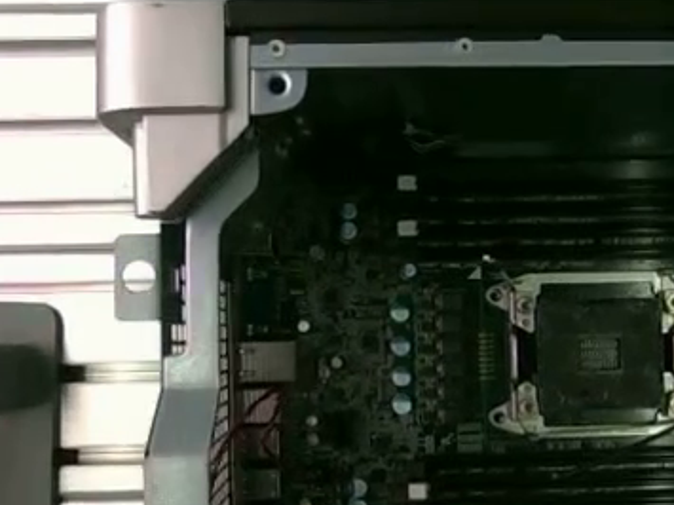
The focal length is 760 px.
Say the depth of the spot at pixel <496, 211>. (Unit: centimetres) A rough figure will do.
35 cm

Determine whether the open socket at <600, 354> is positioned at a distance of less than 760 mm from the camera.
yes

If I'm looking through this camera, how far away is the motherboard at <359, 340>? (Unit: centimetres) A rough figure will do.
34 cm

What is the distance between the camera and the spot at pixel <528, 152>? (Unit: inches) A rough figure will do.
14 in

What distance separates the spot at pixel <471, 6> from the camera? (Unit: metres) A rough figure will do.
0.20 m

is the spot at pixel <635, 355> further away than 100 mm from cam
yes

